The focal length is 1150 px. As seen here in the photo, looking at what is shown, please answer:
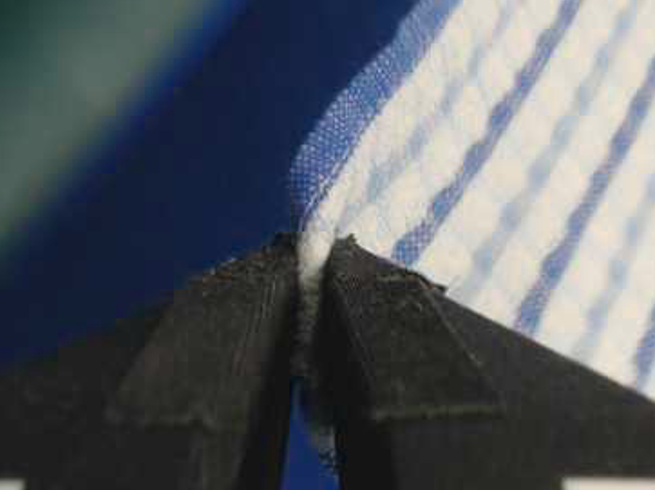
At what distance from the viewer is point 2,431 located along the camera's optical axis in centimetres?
9.2

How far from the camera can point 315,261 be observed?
0.149 meters

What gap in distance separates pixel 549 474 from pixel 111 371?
4.1 cm

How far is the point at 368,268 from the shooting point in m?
0.144

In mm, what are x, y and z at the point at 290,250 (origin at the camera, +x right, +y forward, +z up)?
(-5, 152, -1)

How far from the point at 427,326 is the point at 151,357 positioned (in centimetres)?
2.9

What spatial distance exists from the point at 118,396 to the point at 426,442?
2.7 cm

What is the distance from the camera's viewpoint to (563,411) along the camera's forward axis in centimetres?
9.5

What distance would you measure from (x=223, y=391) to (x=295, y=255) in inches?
1.96

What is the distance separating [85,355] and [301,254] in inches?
1.83

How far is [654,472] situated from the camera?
0.088 m

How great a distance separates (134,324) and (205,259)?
15.4 centimetres

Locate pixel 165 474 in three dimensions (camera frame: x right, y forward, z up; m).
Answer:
(-0.013, 0.089, -0.018)

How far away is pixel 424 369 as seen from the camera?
10.6 cm

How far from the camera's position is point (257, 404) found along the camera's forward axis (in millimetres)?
114

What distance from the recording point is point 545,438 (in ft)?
0.300

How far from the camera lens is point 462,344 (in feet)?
0.369

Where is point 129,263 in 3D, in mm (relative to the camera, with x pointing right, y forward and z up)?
(-47, 273, -4)
